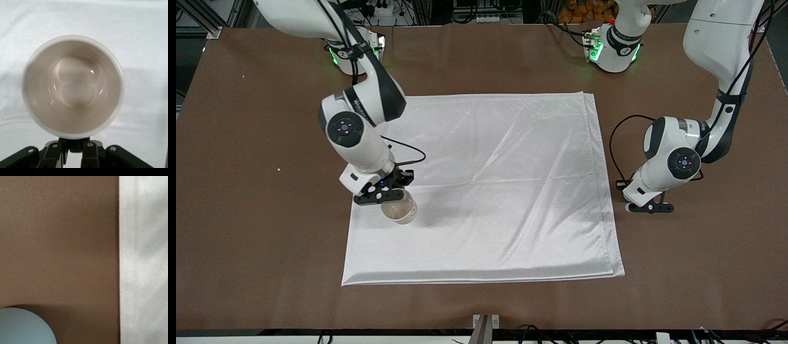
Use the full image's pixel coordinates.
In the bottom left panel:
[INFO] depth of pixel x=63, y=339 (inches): 7.6
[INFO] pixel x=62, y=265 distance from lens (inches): 7.3
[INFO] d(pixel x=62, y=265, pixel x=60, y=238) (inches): 0.7
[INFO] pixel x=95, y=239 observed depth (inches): 7.2
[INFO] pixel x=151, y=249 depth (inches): 7.1
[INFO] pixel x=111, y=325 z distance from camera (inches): 7.5
